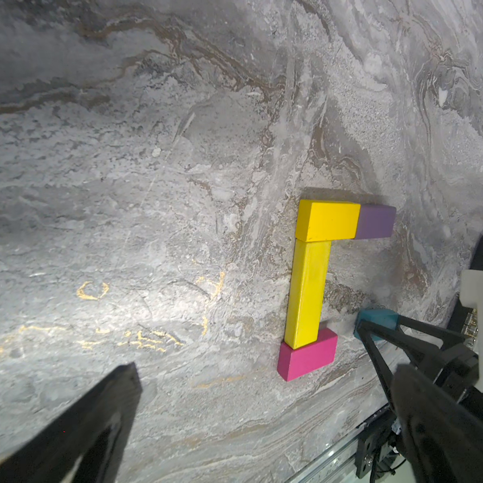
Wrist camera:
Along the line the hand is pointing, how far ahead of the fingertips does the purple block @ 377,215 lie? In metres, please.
About 0.171 m
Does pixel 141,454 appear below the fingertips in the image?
Yes
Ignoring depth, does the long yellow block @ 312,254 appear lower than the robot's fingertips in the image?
No
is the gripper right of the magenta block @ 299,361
No
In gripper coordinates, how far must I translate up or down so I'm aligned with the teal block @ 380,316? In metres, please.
Down: 0.128 m
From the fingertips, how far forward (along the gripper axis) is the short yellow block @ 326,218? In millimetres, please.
About 135 mm
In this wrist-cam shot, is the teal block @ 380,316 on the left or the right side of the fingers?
Right
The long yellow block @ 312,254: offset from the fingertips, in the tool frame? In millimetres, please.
Right: 38 mm, down: 27 mm, forward: 124 mm
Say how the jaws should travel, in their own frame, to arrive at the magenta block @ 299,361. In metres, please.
Right: 0.030 m, down: 0.116 m, forward: 0.100 m
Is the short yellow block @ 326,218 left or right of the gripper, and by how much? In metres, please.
Right: 0.049 m
